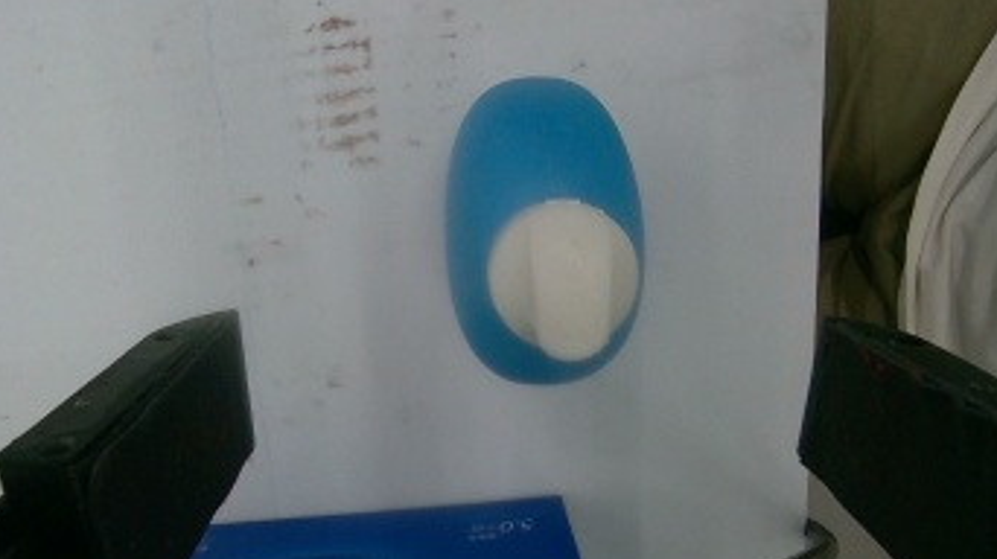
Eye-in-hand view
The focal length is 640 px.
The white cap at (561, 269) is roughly 1.3 inches across.
